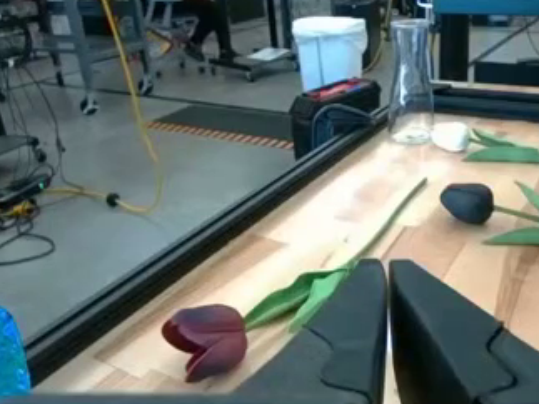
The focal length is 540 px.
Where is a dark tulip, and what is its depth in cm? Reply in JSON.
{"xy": [464, 197], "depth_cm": 46.6}
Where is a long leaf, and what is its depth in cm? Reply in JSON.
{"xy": [287, 297], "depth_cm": 37.6}
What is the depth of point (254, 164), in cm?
283.9
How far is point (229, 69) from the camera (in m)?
4.90
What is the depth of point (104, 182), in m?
2.74
